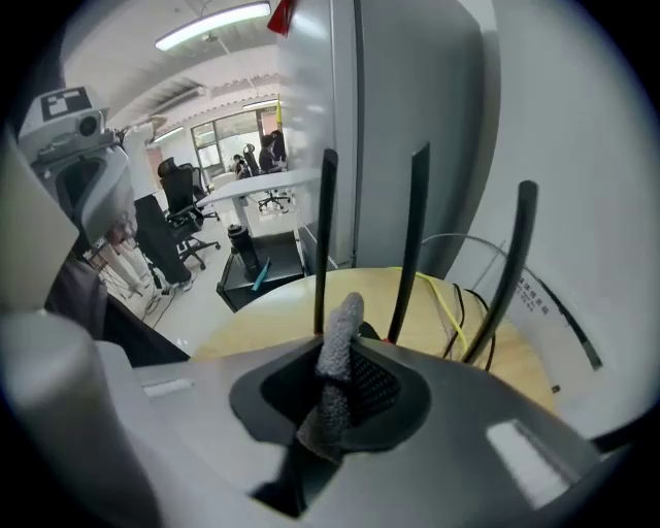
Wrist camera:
| the surface at (320, 131) distance from the grey cloth at (338, 361) | 33.9 cm |
| depth to the grey cloth at (338, 361) | 8.2 cm |
| depth at the surface at (206, 240) | 196.9 cm |
